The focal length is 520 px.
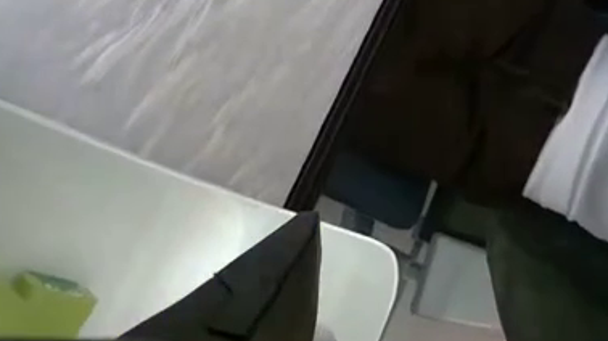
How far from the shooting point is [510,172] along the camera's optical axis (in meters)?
0.751

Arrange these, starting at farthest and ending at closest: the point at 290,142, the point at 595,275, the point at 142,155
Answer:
the point at 290,142, the point at 142,155, the point at 595,275

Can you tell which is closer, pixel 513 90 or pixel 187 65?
pixel 187 65

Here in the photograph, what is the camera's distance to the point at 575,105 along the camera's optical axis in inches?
27.43

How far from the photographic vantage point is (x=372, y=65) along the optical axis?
28.9 cm

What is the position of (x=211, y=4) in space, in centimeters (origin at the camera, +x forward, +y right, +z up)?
(20.8, -3.7, 6.7)

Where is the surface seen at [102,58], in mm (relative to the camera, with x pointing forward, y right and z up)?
(185, -70, 39)

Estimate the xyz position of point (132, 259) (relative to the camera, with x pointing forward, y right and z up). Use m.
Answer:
(0.214, -0.068, -0.035)

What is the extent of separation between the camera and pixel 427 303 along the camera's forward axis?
65.3cm

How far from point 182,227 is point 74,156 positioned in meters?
0.056

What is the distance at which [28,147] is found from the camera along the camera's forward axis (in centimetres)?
17.6

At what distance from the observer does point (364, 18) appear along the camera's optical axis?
0.273 m

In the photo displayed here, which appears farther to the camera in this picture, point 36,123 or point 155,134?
point 155,134

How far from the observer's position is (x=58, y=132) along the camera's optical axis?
18.1cm

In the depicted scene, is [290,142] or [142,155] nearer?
[142,155]

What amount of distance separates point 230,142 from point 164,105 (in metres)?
0.039

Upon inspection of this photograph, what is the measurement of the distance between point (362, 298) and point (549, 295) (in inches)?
5.14

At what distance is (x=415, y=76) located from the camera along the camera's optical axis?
2.072 feet

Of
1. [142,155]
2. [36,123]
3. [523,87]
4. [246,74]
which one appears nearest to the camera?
[36,123]

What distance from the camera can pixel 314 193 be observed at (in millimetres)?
286

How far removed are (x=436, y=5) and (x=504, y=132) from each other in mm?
224

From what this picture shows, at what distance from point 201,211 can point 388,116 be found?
18.23 inches

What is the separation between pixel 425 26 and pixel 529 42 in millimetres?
180
